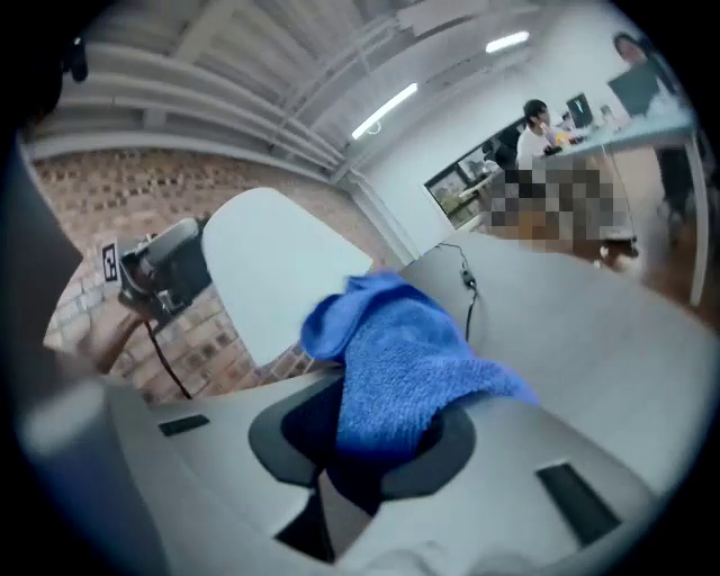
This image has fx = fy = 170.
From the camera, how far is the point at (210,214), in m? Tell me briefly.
In camera coordinates, the point at (210,214) has a depth of 0.701 m.
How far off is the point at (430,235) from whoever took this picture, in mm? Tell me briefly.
The camera sees the point at (430,235) at a depth of 3561 mm.
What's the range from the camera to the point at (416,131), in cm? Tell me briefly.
The z-distance from the camera to the point at (416,131) is 276.5 cm.
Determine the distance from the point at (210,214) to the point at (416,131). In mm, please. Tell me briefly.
Taking depth into account, the point at (210,214) and the point at (416,131) are 4090 mm apart.
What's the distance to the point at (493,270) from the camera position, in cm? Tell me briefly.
Relative to the camera, the point at (493,270) sits at a depth of 34.6 cm.
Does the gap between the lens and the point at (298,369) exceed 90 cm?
no
